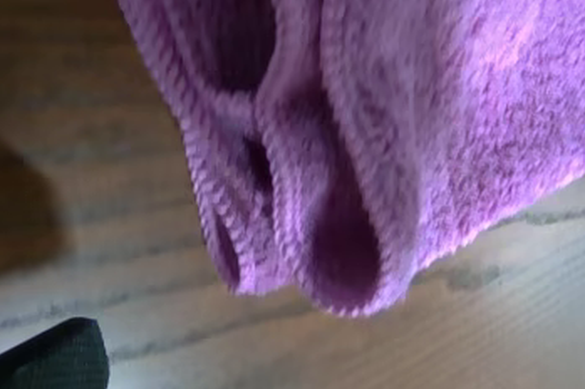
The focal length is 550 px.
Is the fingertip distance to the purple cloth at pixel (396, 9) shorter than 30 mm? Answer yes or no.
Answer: No
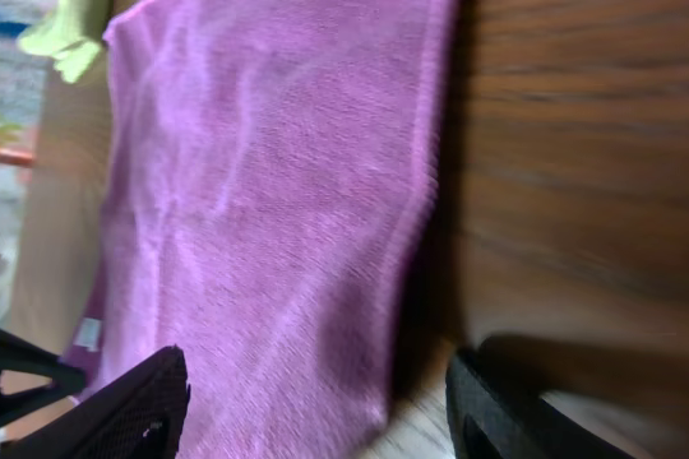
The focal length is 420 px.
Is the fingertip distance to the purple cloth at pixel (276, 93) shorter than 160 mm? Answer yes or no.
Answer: Yes
